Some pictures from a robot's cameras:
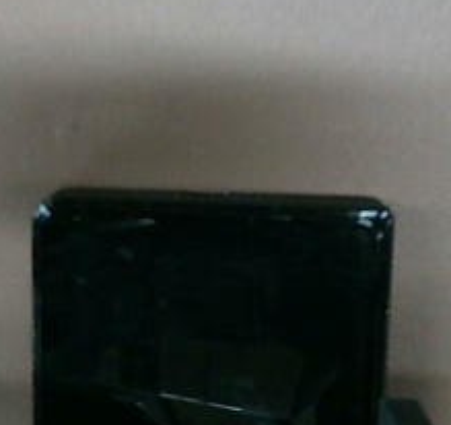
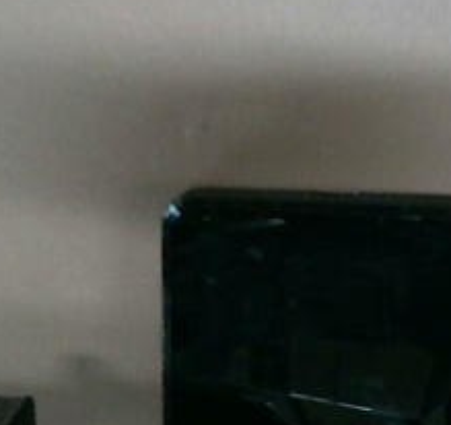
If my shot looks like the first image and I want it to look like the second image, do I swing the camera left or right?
Left.
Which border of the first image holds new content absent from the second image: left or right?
Right.
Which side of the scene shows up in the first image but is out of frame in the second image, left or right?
Right.
